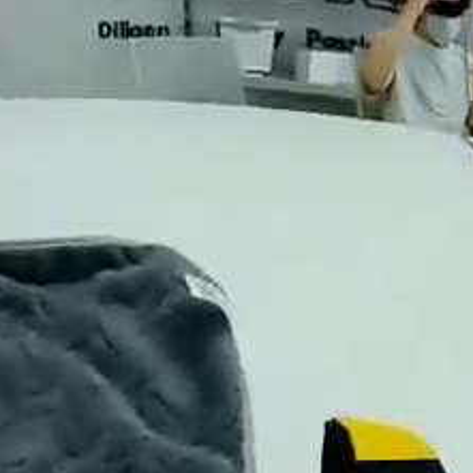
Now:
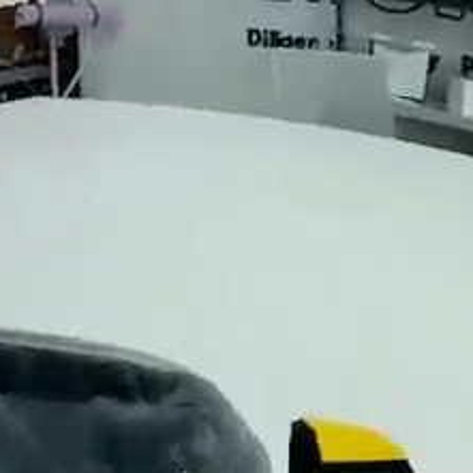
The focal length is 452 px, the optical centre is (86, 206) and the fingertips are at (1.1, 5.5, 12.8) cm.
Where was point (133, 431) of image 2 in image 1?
[134, 282]
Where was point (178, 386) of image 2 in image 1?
[153, 251]
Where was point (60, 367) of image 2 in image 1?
[73, 255]
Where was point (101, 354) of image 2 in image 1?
[96, 243]
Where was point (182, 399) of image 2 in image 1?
[157, 256]
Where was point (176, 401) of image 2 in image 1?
[155, 259]
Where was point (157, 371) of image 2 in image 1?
[133, 246]
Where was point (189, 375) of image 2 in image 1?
[157, 245]
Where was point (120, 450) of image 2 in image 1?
[129, 295]
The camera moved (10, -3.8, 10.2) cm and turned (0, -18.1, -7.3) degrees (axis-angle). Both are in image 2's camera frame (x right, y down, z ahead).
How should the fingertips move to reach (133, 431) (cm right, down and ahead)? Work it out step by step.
Match in image 1: (134, 282)
Lens distortion: large, but it mostly cancels out here
Without the rotation = (134, 282) rotated by (0, 18.1, 7.3) degrees = (277, 304)
Parallax in x = 277 - 133 = 144 px
Pixels from centre = 277 - 86 = 191 px
Depth = (focal length * move right - pixels from centre * move ahead) / parallax = (452 * 10 - 191 * 10.2) / 144 = (4520 - 1948.2) / 144 = 2571.8 / 144 = 17.9 cm
Right of the camera: about 2.1 cm
Down from the camera: about 9.9 cm
Offset = (right, down, depth) - fingertips = (2.1, 9.9, 17.9) - (1.1, 5.5, 12.8) = (1.0, 4.4, 5.1) cm
Would closing now pinch that exact spot? no
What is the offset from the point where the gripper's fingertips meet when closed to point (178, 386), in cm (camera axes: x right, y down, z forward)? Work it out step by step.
Match in image 1: (153, 251)
Lens distortion: large, but it mostly cancels out here
Without the rotation = (153, 251) rotated by (0, 18.1, 7.3) degrees = (304, 274)
Parallax in x = 304 - 178 = 126 px
Pixels from centre = 304 - 86 = 218 px
Depth = (focal length * move right - pixels from centre * move ahead) / parallax = (452 * 10 - 218 * 10.2) / 126 = (4520 - 2223.6) / 126 = 2296.4 / 126 = 18.2 cm
Right of the camera: about 4.0 cm
Down from the camera: about 7.8 cm
Offset = (right, down, depth) - fingertips = (4.0, 7.8, 18.2) - (1.1, 5.5, 12.8) = (2.9, 2.3, 5.4) cm
Would closing now pinch that exact spot? no
